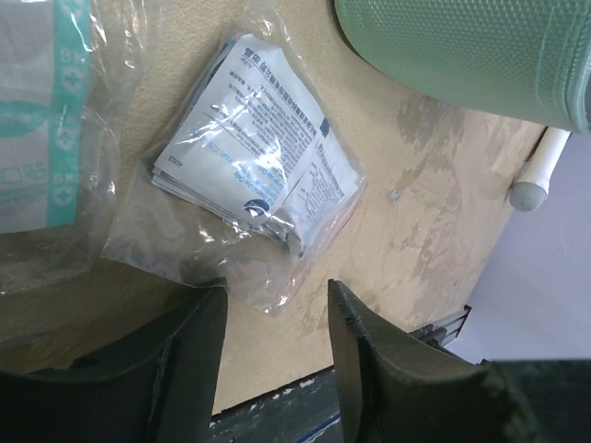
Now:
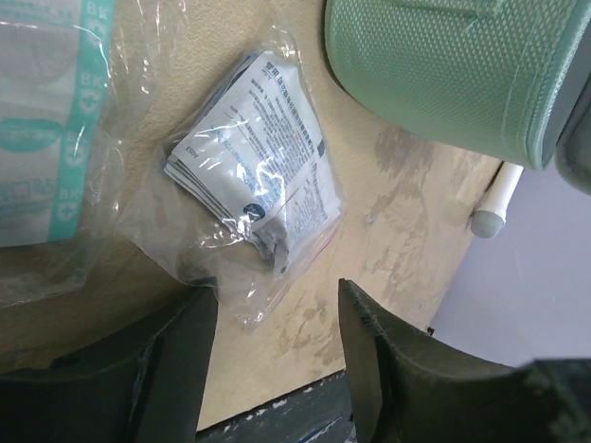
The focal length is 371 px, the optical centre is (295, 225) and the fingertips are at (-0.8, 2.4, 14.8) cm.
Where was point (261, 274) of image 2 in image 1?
[277, 263]
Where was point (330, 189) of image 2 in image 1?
[342, 167]
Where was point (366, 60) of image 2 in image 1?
[379, 19]
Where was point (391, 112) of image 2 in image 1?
[413, 78]
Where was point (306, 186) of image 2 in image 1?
[312, 170]
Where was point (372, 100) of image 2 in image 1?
[391, 66]
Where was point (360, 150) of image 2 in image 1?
[381, 121]
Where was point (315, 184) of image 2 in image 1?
[325, 164]
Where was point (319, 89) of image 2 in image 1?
[331, 56]
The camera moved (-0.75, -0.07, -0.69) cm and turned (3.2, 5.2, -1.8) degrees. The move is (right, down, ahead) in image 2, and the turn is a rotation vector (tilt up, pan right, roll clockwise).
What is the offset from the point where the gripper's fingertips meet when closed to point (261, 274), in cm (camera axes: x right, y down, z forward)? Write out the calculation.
Match in image 1: (277, 263)
Lens distortion: small
With the camera's turn undone = (277, 263) rotated by (-3.2, -5.2, 1.8) degrees = (241, 283)
Parallax in x = 241 - 261 = -20 px
Pixels from centre = 241 - 295 = -54 px
Depth = (focal length × move right - pixels from centre × move ahead) / parallax = (371 × (-0.75) - (-54) × (-0.69)) / (-20) = (-278.25 - 37.26) / (-20) = -315.51 / (-20) = 15.8 cm
Right of the camera = (x - centre x) × depth / focal length = (261 - 295) × 15.8 / 371 = -1.4 cm
Down from the camera = (y - centre y) × depth / focal length = (274 - 225) × 15.8 / 371 = 2.1 cm
Offset = (right, down, depth) - fingertips = (-1.4, 2.1, 15.8) - (-0.8, 2.4, 14.8) = (-0.6, -0.3, 1.0) cm
Would the fingertips close on that exact spot? maybe
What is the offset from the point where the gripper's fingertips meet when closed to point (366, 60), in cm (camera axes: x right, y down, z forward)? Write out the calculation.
Match in image 1: (379, 19)
Lens distortion: small
With the camera's turn undone = (379, 19) rotated by (-3.2, -5.2, 1.8) degrees = (348, 51)
Parallax in x = 348 - 366 = -18 px
Pixels from centre = 348 - 295 = 53 px
Depth = (focal length × move right - pixels from centre × move ahead) / parallax = (371 × (-0.75) - 53 × (-0.69)) / (-18) = (-278.25 - (-36.57)) / (-18) = -241.68 / (-18) = 13.4 cm
Right of the camera = (x - centre x) × depth / focal length = (366 - 295) × 13.4 / 371 = 2.6 cm
Down from the camera = (y - centre y) × depth / focal length = (60 - 225) × 13.4 / 371 = -6.0 cm
Offset = (right, down, depth) - fingertips = (2.6, -6.0, 13.4) - (-0.8, 2.4, 14.8) = (3.4, -8.4, -1.4) cm
Would the fingertips close on that exact spot? no
